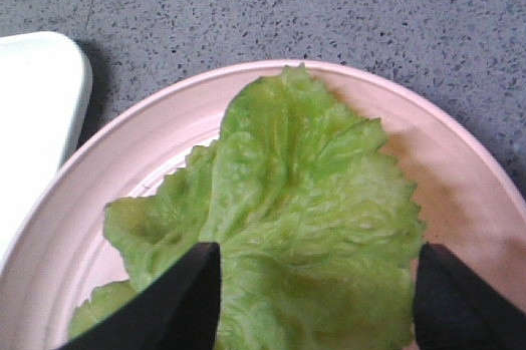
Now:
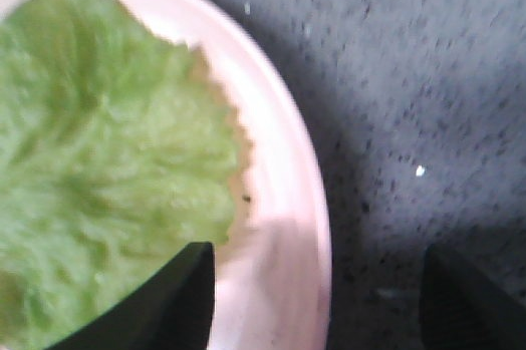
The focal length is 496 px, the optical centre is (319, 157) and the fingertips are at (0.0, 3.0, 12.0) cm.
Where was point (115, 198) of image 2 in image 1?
[310, 276]
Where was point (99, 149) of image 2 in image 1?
[299, 225]
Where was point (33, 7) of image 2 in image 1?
[257, 91]
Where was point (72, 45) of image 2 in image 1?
[285, 126]
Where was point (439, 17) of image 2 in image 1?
out of view
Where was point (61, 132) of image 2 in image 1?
[269, 207]
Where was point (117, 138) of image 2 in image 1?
[314, 215]
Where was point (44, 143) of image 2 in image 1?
[254, 217]
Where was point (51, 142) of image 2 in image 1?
[260, 216]
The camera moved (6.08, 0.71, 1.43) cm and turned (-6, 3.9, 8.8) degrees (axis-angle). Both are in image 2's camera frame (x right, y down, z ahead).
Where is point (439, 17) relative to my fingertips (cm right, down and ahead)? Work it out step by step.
Same point in image 1: out of view, so can't triangulate
Estimated depth ≈ 16.3 cm
Right of the camera = (x - centre x) × depth / focal length = (439 - 319) × 16.3 / 496 = 3.9 cm
Down from the camera = (y - centre y) × depth / focal length = (17 - 157) × 16.3 / 496 = -4.6 cm
From the fingertips = (right, down, depth) - fingertips = (3.9, -4.6, 16.3) - (0.0, 3.0, 12.0) = (3.9, -7.6, 4.3) cm
Is that point where the fingertips would close? no
